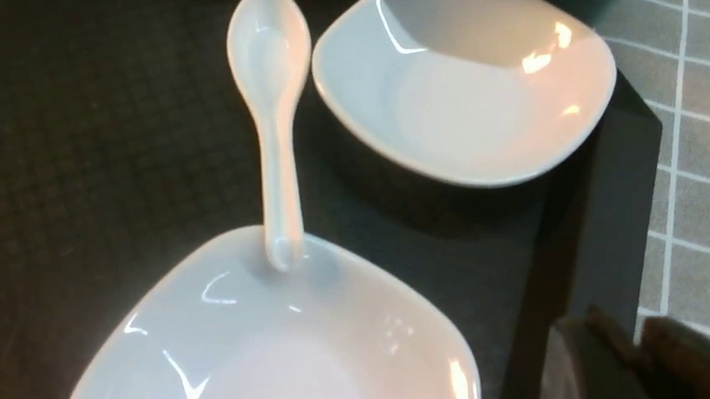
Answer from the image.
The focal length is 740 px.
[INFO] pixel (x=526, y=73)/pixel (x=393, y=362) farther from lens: pixel (x=526, y=73)
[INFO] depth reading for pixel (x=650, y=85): 37.6 centimeters
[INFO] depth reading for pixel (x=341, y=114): 32.1 centimeters
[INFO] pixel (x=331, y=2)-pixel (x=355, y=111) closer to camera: pixel (x=355, y=111)
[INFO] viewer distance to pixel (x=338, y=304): 27.7 centimeters
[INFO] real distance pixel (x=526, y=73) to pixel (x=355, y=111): 9.2 centimeters
